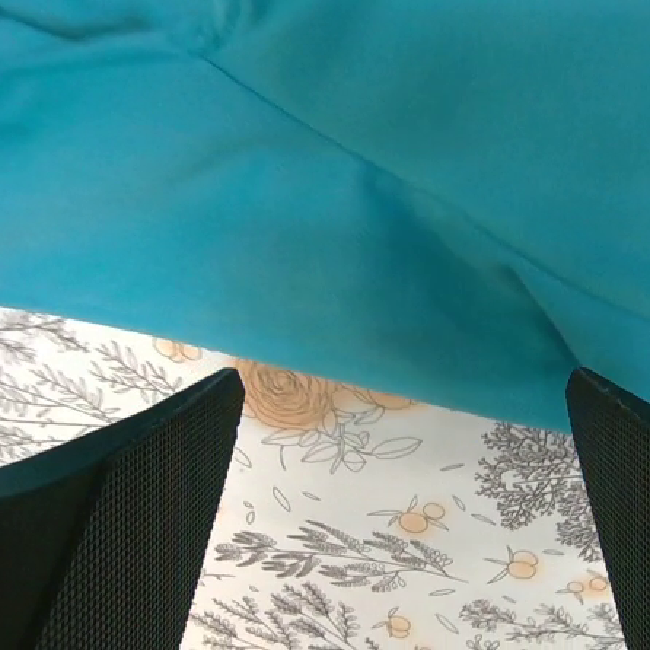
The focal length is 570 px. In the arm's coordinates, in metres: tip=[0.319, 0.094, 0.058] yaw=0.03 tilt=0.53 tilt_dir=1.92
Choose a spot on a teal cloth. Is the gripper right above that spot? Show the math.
Teal cloth: at (455, 177)
Where the gripper would land: (430, 314)
Gap right in the image ≈ 0.007 m
Gap up in the image ≈ 0.046 m
Image right, in the arm's axes = (cos(yaw), sin(yaw)) = (cos(0.03), sin(0.03)) = (1.000, 0.030)
Image up, in the arm's axes = (-sin(yaw), cos(yaw)) = (-0.030, 1.000)
Move = gap right · image right + gap up · image up = 0.007 · (1.000, 0.030) + 0.046 · (-0.030, 1.000) = (0.006, 0.046) m
Goal = tip + move = (0.319, 0.094) + (0.006, 0.046) = (0.325, 0.140) m
Length of the move = √(0.006² + 0.046²) = 0.046 m
Lined up (within 0.02 m)? 0.046 ≥ 0.02, so no
